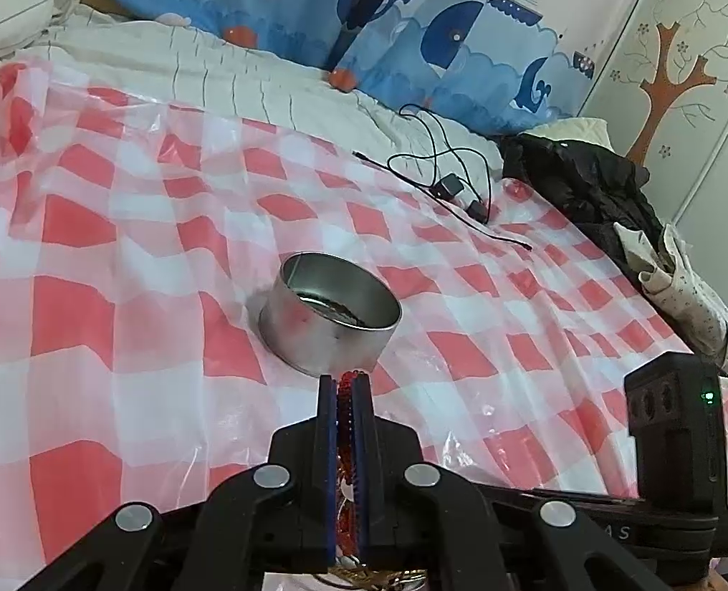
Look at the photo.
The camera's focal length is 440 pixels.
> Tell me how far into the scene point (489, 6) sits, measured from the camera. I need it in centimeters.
99.9
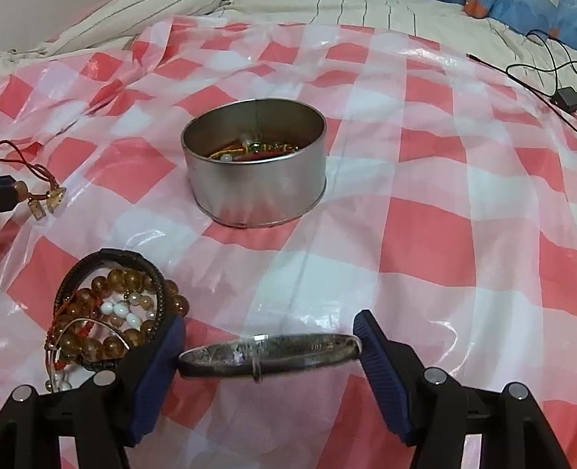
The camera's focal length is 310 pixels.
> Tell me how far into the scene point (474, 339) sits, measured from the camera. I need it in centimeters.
12.4
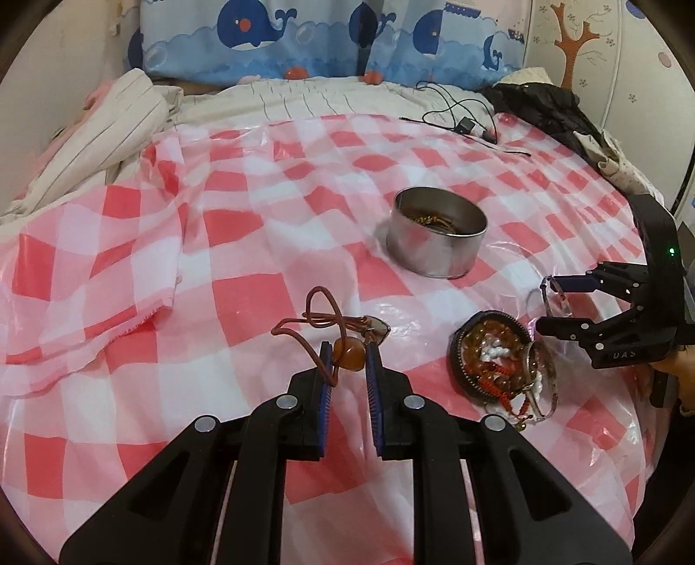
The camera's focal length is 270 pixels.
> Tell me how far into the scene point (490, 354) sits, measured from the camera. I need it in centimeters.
18.1
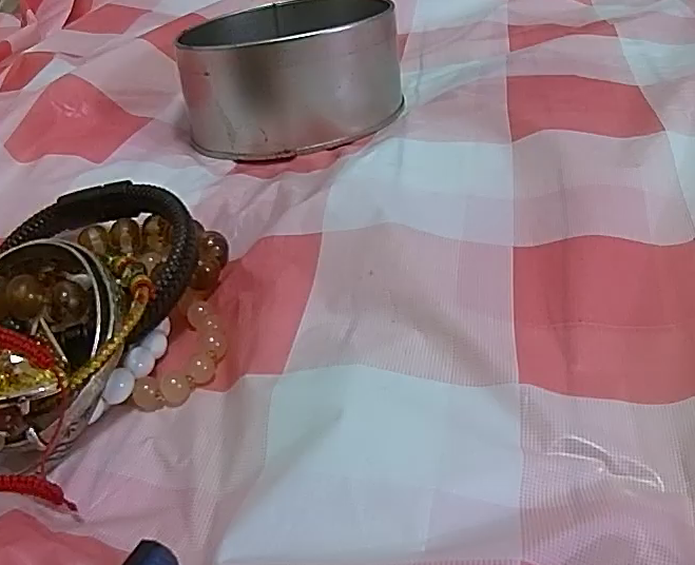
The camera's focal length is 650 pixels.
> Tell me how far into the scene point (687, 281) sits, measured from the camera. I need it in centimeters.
15.7
